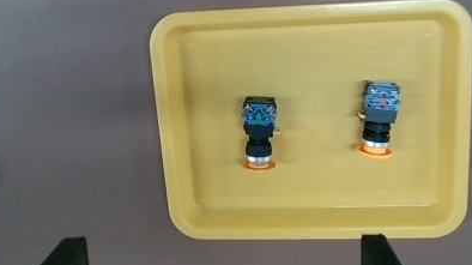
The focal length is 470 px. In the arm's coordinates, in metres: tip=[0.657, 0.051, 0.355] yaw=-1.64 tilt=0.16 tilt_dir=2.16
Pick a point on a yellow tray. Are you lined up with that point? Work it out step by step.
Yellow tray: pixel (309, 56)
Where the gripper would land: (283, 58)
Error right in the image ≈ 0.028 m
Error up in the image ≈ 0.003 m
Image right, in the arm's axes = (cos(yaw), sin(yaw)) = (cos(-1.64), sin(-1.64)) = (-0.069, -0.998)
Image up, in the arm's axes = (-sin(yaw), cos(yaw)) = (0.998, -0.069)
Move = error right × image right + error up × image up = 0.028 × (-0.069, -0.998) + 0.003 × (0.998, -0.069) = (0.001, -0.028) m
Target = tip + move = (0.657, 0.051) + (0.001, -0.028) = (0.658, 0.023) m
Length of the move = √(0.001² + (-0.028)²) = 0.028 m
Lined up (within 0.02 m)? 0.028 ≥ 0.02, so no
